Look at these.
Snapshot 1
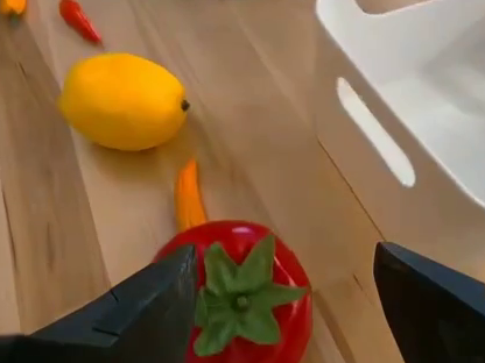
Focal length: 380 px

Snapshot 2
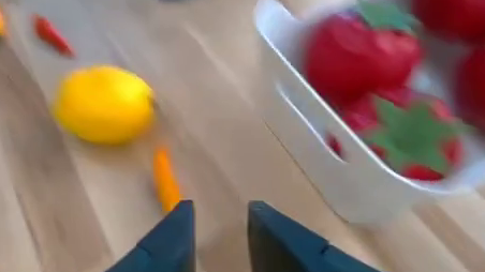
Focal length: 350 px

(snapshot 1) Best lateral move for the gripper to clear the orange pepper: right.
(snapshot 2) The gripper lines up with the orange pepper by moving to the left.
